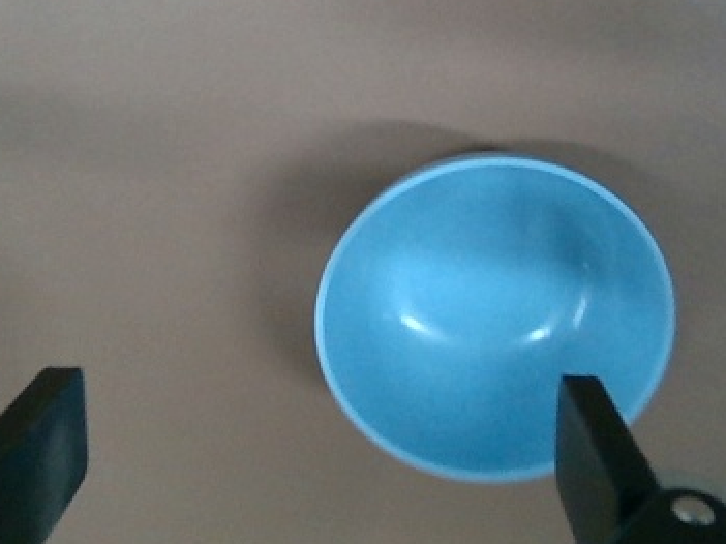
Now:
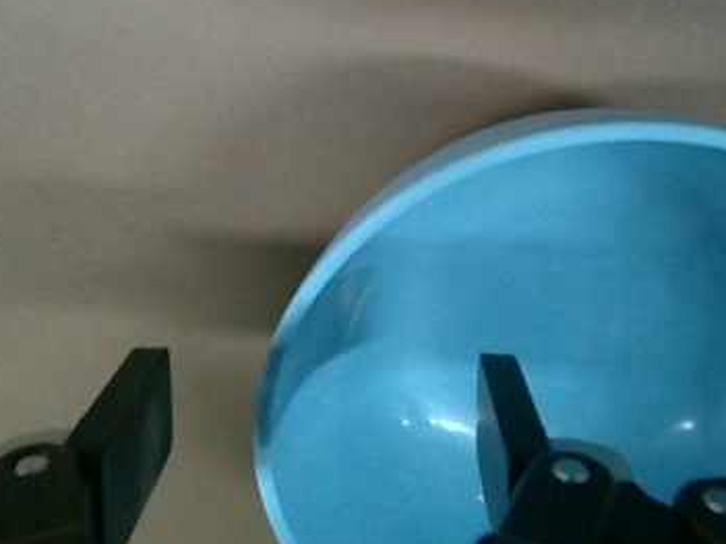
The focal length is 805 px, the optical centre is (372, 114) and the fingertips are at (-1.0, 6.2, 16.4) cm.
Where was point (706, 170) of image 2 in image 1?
[558, 191]
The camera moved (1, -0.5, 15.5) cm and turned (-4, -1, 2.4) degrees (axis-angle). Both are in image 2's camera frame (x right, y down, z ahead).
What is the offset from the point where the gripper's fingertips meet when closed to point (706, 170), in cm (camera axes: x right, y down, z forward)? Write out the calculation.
Same point in image 1: (558, 191)
Lens distortion: small
Without the rotation = (558, 191) rotated by (4, 1, -2.4) degrees = (574, 127)
Shift in x = 574 − 706 = -132 px
Pixels from centre = 574 − 372 = 202 px
Depth = (focal length × move right − pixels from centre × move ahead) / shift = (805 × 1 − 202 × 15.5) / (-132) = (805 − 3131) / (-132) = -2326 / (-132) = 17.6 cm
Right of the camera = (x − centre x) × depth / focal length = (706 − 372) × 17.6 / 805 = 7.3 cm
Down from the camera = (y − centre y) × depth / focal length = (170 − 114) × 17.6 / 805 = 1.2 cm
Offset = (right, down, depth) − fingertips = (7.3, 1.2, 17.6) − (-1.0, 6.2, 16.4) = (8.3, -5.0, 1.2) cm
Would closing now pinch that exact spot? no
